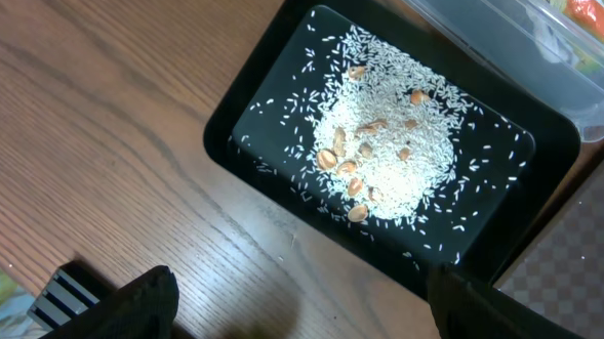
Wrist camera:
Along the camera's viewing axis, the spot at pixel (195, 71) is 32.6 cm out.
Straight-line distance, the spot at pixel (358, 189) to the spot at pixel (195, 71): 19.7 cm.
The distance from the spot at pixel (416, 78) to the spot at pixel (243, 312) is 28.3 cm.
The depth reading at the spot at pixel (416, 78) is 30.9 cm.
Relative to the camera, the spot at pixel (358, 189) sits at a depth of 31.5 cm.
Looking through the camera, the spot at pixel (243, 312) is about 33.2 cm away.
